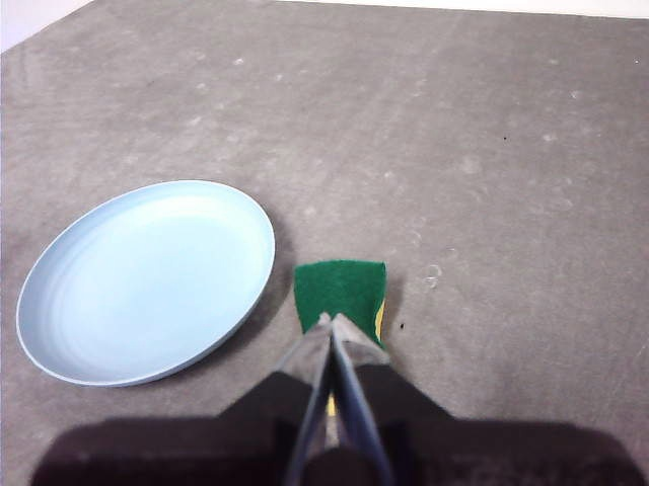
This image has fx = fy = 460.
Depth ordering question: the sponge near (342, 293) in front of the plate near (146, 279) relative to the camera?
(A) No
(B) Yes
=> (B)
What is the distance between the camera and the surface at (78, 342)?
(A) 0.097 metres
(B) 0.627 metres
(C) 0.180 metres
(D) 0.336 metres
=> (D)
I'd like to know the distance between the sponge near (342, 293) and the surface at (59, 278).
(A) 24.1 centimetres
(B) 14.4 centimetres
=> (A)
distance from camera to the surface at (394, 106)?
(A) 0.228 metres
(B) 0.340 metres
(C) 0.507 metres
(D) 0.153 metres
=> (C)
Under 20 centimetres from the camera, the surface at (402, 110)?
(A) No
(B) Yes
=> (A)
